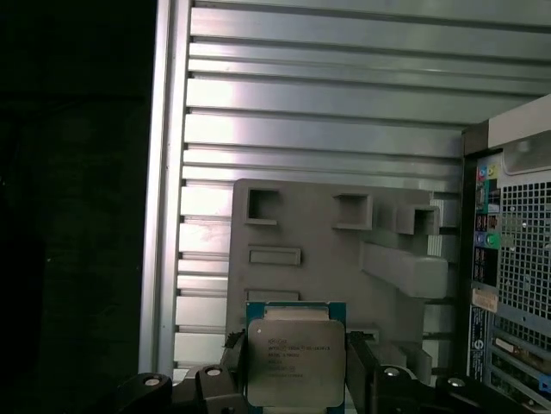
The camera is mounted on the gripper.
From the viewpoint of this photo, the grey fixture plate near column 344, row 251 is 0.371 m away.
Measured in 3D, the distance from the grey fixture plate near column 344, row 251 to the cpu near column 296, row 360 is 0.233 m.
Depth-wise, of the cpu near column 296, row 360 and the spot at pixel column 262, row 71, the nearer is the cpu near column 296, row 360.
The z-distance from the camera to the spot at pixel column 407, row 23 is 0.382 m.
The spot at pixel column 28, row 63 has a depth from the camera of 1.171 m.
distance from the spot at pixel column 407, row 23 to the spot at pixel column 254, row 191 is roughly 0.259 m
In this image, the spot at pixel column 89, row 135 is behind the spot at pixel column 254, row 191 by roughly 0.813 m.
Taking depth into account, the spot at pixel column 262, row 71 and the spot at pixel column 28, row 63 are 1.210 m apart.
